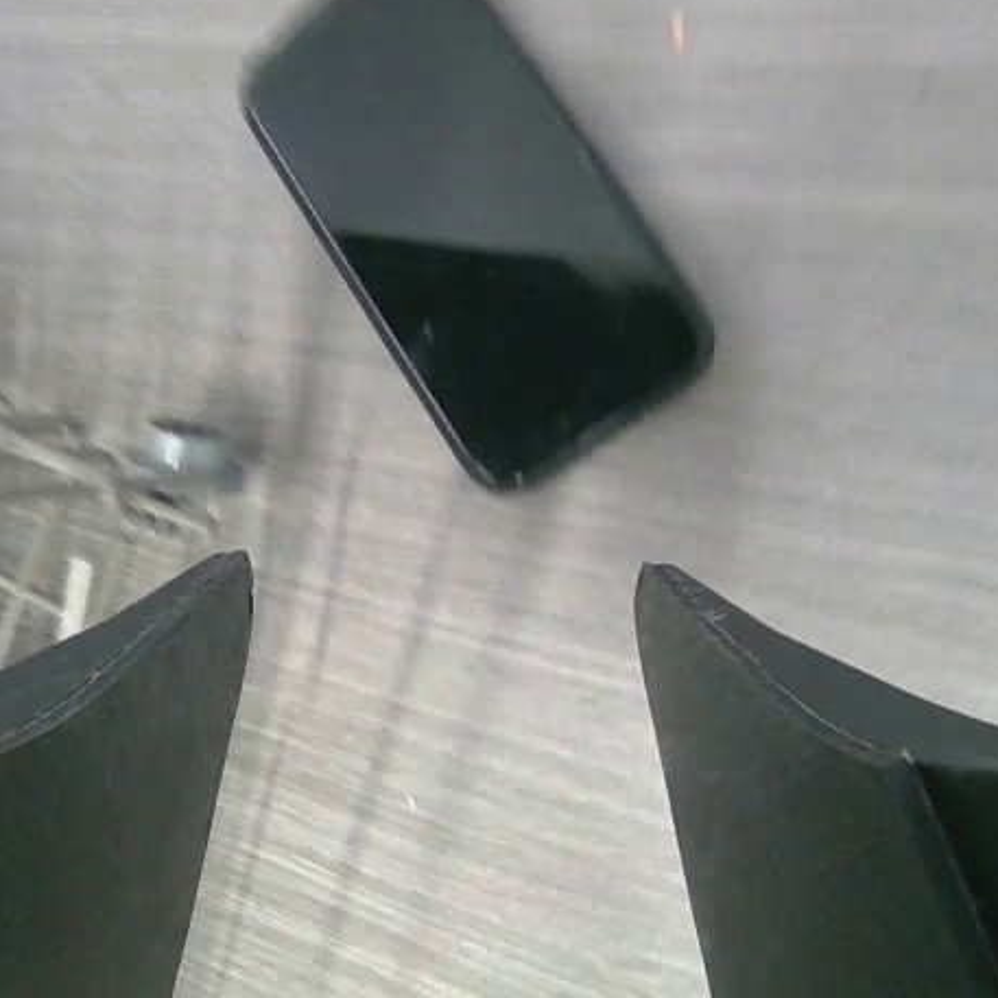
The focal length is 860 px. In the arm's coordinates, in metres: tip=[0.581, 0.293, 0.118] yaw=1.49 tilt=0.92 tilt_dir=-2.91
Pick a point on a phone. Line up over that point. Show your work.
Phone: at (507, 271)
Where the gripper would land: (572, 534)
Offset right in the picture ≈ -0.015 m
Offset up in the picture ≈ 0.070 m
Picture right, in the arm's axes = (cos(yaw), sin(yaw)) = (cos(1.49), sin(1.49)) = (0.081, 0.997)
Picture up, in the arm's axes = (-sin(yaw), cos(yaw)) = (-0.997, 0.081)
Move = offset right × picture right + offset up × picture up = -0.015 × (0.081, 0.997) + 0.070 × (-0.997, 0.081) = (-0.071, -0.009) m
Target = tip + move = (0.581, 0.293) + (-0.071, -0.009) = (0.510, 0.284) m
Distance to move = √((-0.071)² + (-0.009)²) = 0.072 m
Lined up before the move (within 0.02 m)? 0.072 ≥ 0.02, so no
